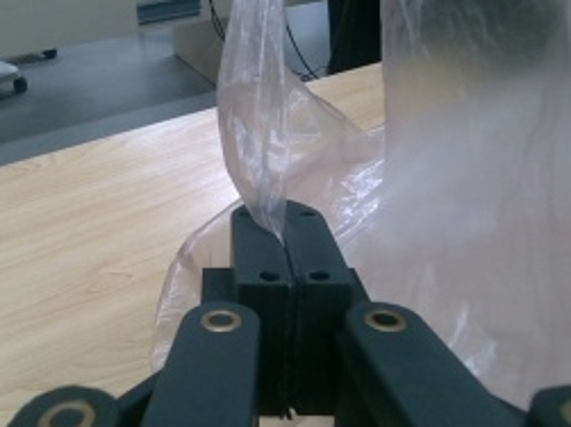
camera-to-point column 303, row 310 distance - 3.2 inches
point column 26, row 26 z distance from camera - 49.3 inches
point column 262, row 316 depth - 3.2 inches
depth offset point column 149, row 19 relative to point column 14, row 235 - 43.3 inches
